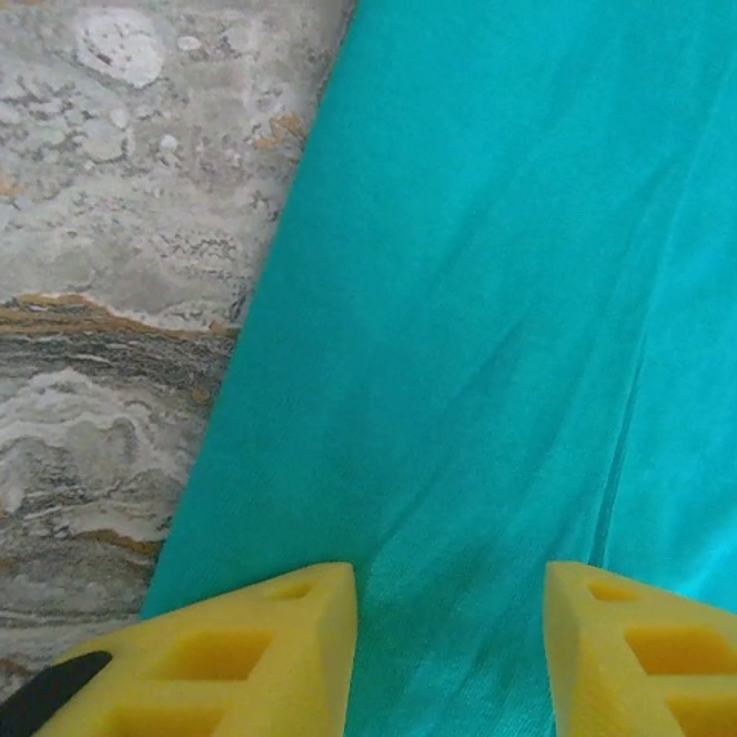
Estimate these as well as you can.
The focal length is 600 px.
**Relative to my gripper, is the teal cloth at [588, 307] on the left or the right?**
Confirmed: right.

**how far ahead along the gripper direction is the teal cloth at [588, 307]**
Approximately 0.044 m.

**Which one, up or down in the camera frame, makes the tool point straight at the teal cloth at [588, 307]?**
Looks like up.

